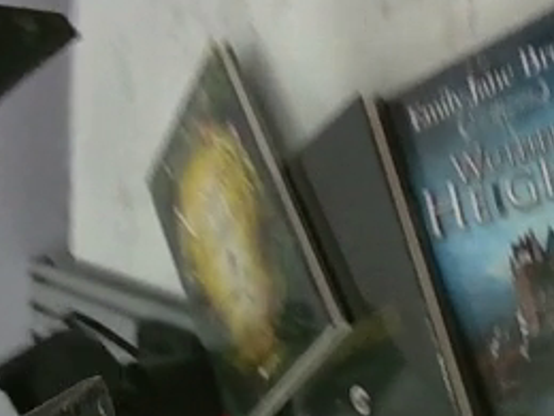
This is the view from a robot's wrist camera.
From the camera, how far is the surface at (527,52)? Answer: 15.2 in
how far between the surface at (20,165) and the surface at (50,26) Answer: 19.6 in
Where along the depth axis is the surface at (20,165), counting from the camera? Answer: 33.1 in
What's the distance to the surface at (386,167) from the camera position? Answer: 17.3 in
